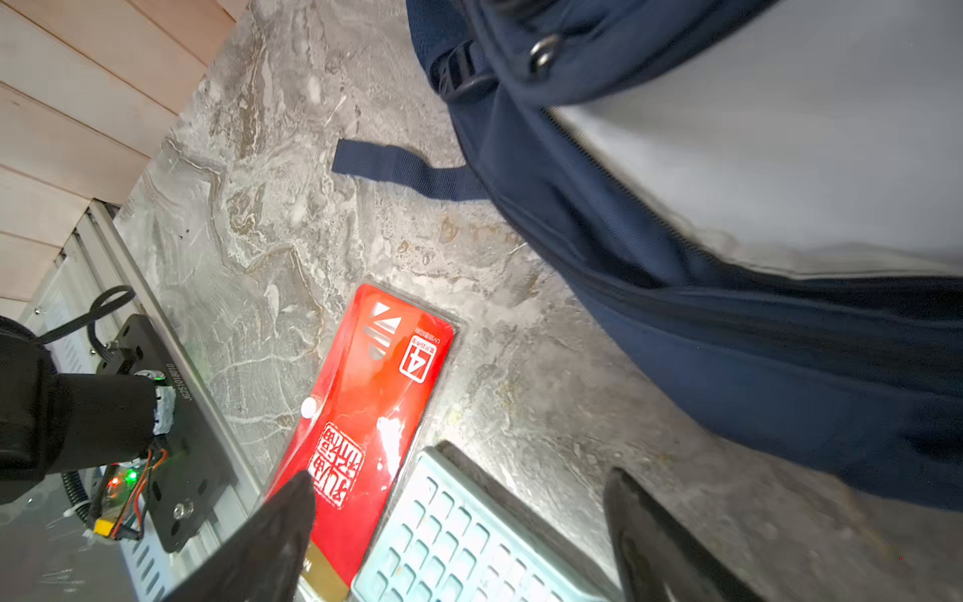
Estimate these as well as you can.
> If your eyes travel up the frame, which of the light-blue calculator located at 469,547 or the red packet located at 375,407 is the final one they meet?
The red packet
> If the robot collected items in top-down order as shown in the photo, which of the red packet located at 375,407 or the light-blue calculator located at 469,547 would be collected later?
The light-blue calculator
